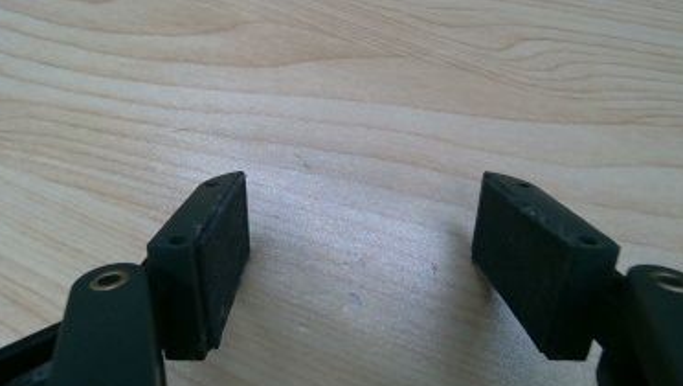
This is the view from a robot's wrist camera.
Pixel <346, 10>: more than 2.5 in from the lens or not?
yes
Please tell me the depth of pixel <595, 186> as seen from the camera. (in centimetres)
~12.2 cm
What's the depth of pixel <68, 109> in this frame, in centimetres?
~12.9 cm
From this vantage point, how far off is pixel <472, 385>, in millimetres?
~96 mm
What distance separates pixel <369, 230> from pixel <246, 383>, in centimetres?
~5.0 cm
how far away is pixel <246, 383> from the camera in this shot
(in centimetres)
~9.5 cm
